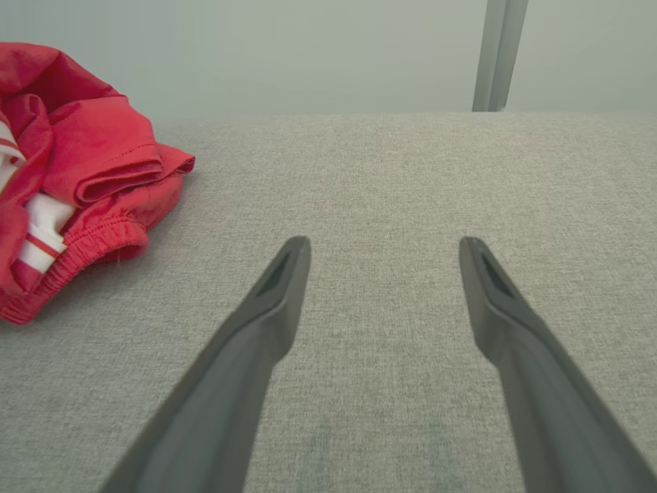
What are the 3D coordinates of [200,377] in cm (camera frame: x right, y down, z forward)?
(-2.2, 2.2, 6.7)

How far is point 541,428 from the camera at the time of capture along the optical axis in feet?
0.19

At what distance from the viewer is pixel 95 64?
0.69 metres

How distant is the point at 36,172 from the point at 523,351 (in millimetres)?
270

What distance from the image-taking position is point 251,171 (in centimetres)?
31.2

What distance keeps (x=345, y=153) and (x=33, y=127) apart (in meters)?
0.21

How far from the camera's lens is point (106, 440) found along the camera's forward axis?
170 mm

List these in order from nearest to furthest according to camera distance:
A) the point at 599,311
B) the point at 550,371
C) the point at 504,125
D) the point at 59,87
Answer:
1. the point at 550,371
2. the point at 599,311
3. the point at 59,87
4. the point at 504,125

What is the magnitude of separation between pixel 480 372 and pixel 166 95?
74.8cm

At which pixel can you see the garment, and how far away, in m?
(9, 172), 0.208 m

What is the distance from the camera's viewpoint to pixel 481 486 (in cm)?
13.9

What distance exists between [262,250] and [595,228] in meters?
0.22

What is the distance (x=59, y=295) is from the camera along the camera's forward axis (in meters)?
0.23

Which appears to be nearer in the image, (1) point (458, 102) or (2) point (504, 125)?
(2) point (504, 125)

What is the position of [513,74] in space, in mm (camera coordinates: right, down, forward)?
(342, -320, 628)

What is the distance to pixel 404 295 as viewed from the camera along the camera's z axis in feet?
0.66

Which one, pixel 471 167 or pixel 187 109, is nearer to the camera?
pixel 471 167

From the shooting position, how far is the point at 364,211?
256 mm
